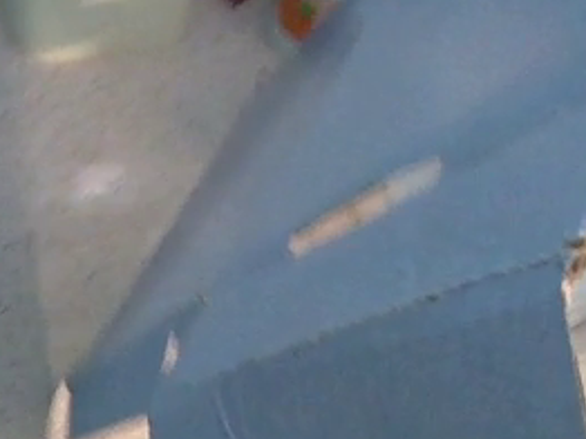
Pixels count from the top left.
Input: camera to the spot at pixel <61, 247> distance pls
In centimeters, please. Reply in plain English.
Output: The spot at pixel <61, 247> sits 43.9 cm from the camera.
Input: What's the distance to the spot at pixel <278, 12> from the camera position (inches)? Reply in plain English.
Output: From the viewpoint of this photo, the spot at pixel <278, 12> is 22.5 in away.
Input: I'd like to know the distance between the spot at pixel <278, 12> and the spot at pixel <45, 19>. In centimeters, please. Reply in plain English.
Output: As the crow flies, the spot at pixel <278, 12> to the spot at pixel <45, 19> is 15.4 cm.
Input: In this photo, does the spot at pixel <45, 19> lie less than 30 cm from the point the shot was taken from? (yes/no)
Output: No.
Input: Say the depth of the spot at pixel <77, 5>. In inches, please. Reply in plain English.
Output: Measured from the camera, the spot at pixel <77, 5> is 19.8 in away.
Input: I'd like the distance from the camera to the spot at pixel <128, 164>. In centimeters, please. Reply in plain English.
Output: The spot at pixel <128, 164> sits 48.8 cm from the camera.
